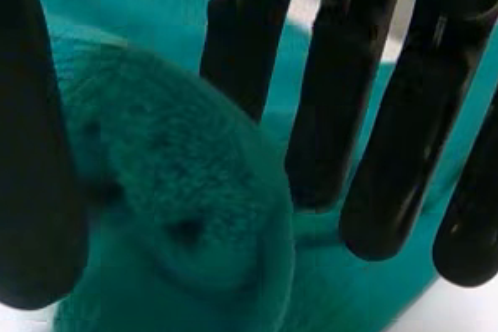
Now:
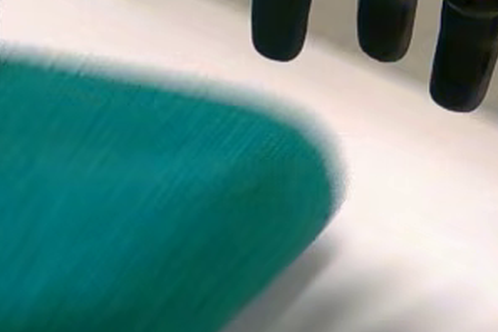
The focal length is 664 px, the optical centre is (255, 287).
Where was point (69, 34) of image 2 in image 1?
out of view
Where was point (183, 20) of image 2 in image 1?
out of view
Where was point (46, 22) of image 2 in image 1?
out of view
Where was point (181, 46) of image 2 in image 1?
out of view
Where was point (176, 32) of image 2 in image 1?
out of view
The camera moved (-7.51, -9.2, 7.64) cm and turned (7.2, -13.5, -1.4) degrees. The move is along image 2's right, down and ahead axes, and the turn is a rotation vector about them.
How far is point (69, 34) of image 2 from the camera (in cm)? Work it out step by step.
Match in image 1: out of view, so can't triangulate
Depth by eye ≈ 52.3 cm
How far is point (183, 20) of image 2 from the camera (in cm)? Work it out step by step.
Match in image 1: out of view, so can't triangulate
Depth by eye ≈ 63.3 cm
